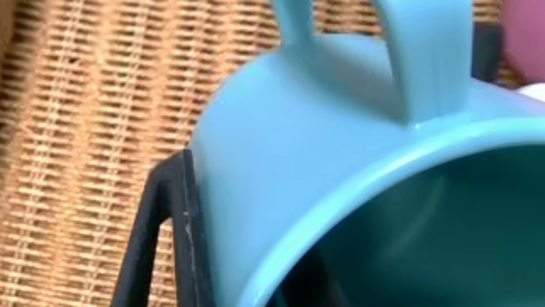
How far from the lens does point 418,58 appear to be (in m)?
0.08

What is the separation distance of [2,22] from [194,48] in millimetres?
88

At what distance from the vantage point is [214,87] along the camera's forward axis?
10.31 inches

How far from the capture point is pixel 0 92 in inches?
9.15

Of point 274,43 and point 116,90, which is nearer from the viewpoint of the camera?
point 116,90

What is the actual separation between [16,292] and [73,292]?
25mm

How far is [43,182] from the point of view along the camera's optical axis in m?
0.23

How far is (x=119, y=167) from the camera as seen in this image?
0.789 feet

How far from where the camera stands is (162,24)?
10.35 inches

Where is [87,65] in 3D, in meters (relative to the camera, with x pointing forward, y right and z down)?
(0.248, -0.086, -0.042)

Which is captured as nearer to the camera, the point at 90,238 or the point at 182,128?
the point at 90,238

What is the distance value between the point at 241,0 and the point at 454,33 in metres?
0.21

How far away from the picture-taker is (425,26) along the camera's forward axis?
0.08 metres

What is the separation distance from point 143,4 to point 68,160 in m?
0.09

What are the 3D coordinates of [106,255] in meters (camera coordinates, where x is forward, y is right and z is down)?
(0.229, -0.072, 0.044)

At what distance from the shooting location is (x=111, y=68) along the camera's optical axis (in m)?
0.25

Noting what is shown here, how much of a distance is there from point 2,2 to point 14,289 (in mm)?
124

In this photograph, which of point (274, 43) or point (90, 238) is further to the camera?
point (274, 43)

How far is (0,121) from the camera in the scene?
230 millimetres

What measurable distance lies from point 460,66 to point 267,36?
0.648 feet

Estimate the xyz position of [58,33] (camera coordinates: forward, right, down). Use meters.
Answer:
(0.248, -0.100, -0.057)
